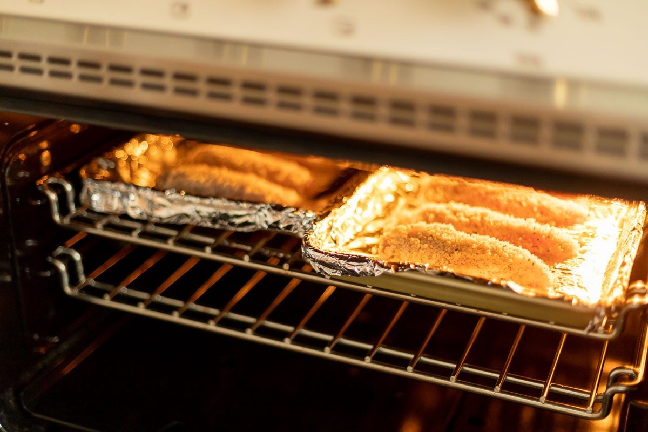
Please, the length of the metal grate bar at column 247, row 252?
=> Approx. 420 mm.
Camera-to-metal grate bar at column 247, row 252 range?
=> Approx. 745 mm.
